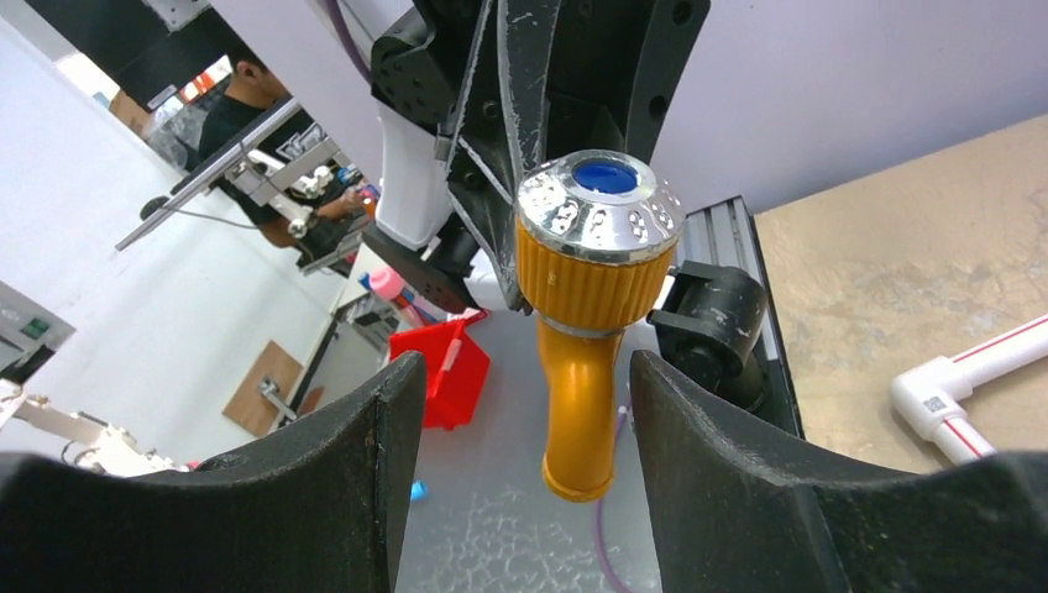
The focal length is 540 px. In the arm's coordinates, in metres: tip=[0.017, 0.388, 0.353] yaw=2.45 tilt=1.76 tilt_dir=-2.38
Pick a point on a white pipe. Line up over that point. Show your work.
White pipe: at (933, 386)
Where the gripper would land: below the image
Offset right in the image ≈ 0.149 m
Offset up in the image ≈ 0.154 m
Image right, in the arm's axes = (cos(yaw), sin(yaw)) = (cos(2.45), sin(2.45)) = (-0.770, 0.638)
Image up, in the arm's axes = (-sin(yaw), cos(yaw)) = (-0.638, -0.770)
Move = offset right × image right + offset up × image up = 0.149 × (-0.770, 0.638) + 0.154 × (-0.638, -0.770) = (-0.213, -0.024) m
New position = tip + move = (0.017, 0.388) + (-0.213, -0.024) = (-0.196, 0.364) m
Distance to move = √((-0.213)² + (-0.024)²) = 0.214 m
Lined up before moving (within 0.02 m)? 0.214 ≥ 0.02, so no
